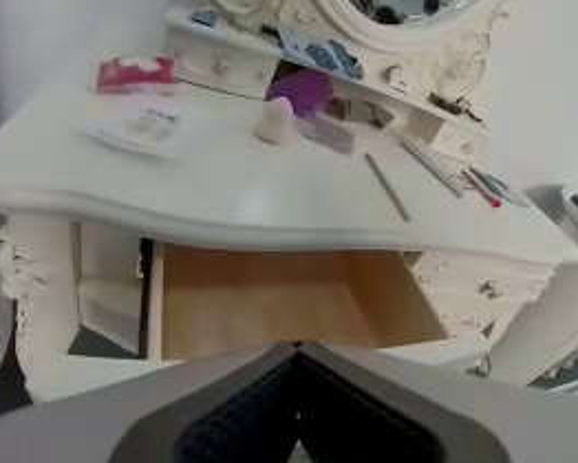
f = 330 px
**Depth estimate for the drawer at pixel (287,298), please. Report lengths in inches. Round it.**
17

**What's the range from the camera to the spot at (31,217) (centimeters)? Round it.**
24

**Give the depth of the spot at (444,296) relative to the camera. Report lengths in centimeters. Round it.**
52

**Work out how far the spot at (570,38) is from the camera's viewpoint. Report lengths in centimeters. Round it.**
66

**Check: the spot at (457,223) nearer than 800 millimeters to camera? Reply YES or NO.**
YES

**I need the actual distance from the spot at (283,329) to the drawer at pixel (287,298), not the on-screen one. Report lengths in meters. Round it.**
0.05

